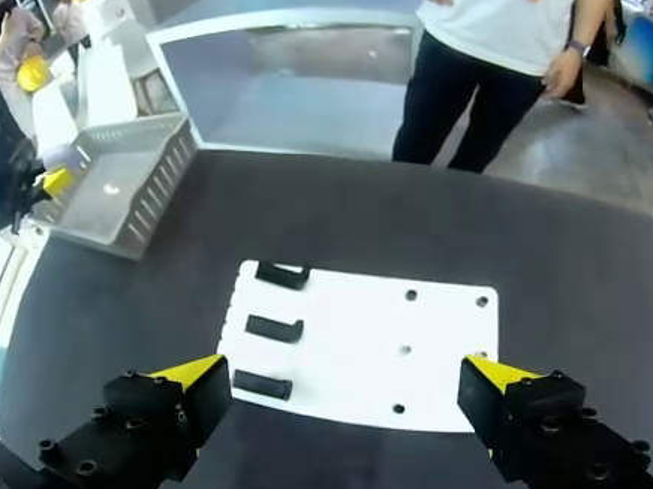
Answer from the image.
1. Depth reading at the box at 126,177 in centimetres?
50.2
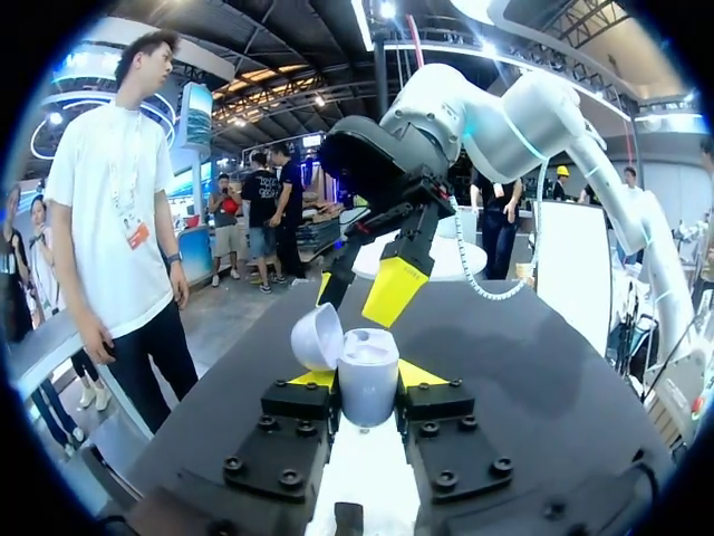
2. Depth reading at the spot at 423,274 in centimetres?
13.1
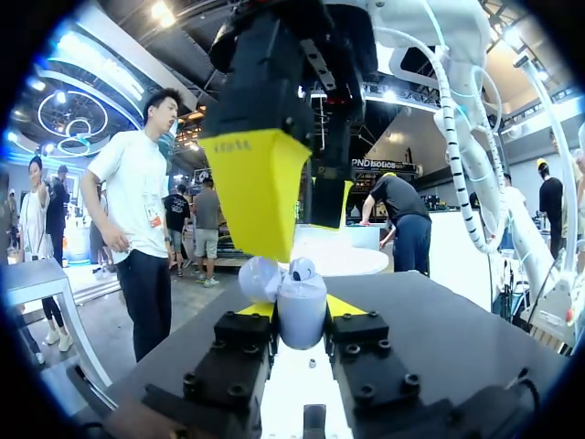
3. Depth reading at the earbud case at 302,311 in centimetres?
8.6
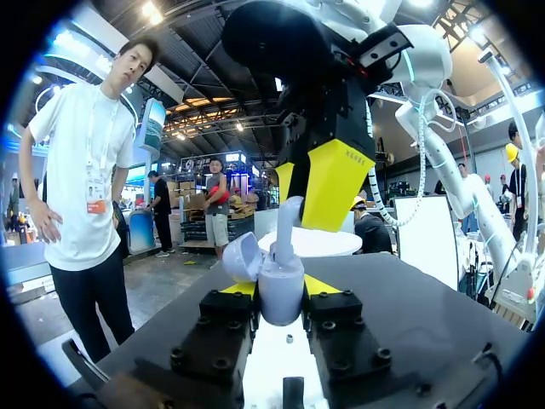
4. Depth reading at the pale earbud at 289,223 in centimetres?
8.4
